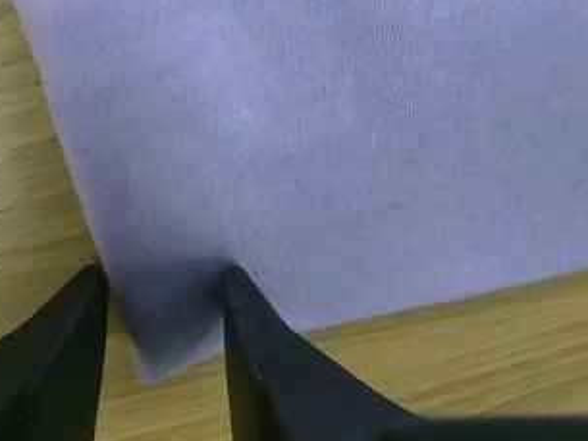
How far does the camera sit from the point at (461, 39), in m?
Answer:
Roughly 0.134 metres
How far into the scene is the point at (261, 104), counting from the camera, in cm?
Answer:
Roughly 13.2 centimetres
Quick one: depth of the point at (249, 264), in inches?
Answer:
Roughly 5.9 inches
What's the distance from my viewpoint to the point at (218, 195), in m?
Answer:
Roughly 0.139 metres
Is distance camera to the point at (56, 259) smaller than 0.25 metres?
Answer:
Yes
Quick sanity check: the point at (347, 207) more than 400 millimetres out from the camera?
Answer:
No
